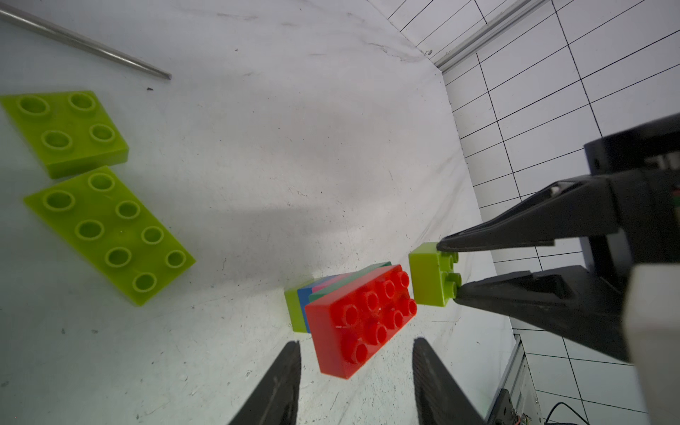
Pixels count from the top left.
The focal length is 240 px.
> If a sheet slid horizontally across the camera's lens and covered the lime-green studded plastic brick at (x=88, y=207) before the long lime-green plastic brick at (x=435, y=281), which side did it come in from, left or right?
left
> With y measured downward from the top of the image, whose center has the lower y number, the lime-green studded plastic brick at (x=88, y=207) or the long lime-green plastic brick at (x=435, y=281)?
the lime-green studded plastic brick
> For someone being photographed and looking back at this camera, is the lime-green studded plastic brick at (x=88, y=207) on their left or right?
right
